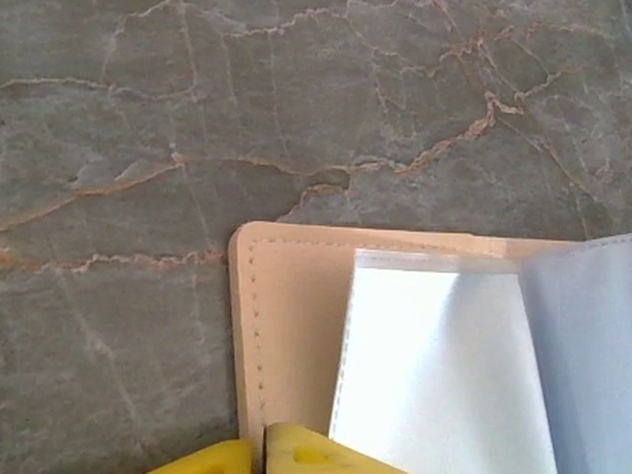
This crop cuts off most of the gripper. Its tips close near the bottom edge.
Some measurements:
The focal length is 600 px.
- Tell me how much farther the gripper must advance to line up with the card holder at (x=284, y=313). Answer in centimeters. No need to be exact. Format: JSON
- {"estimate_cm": 2}
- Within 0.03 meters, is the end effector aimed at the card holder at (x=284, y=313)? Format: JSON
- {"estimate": true}
